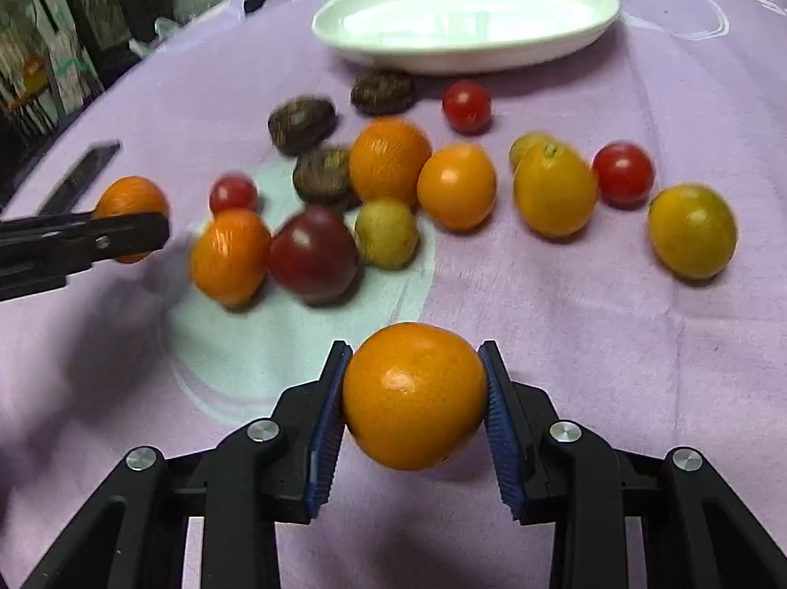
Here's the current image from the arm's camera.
Is the red fruit at (x=313, y=260) narrow enough to fit between gripper fingers opened all the way to 1.7 centimeters? Answer: No.
relative to the camera, is the white oval plate at (x=475, y=16) farther or closer than the red fruit at (x=313, y=260)? Answer: Farther.
In the photo, is the white oval plate at (x=475, y=16) further right or further left than the red fruit at (x=313, y=260)? Answer: Right.
relative to the white oval plate at (x=475, y=16), is the red fruit at (x=313, y=260) down or up in the photo Answer: Down.
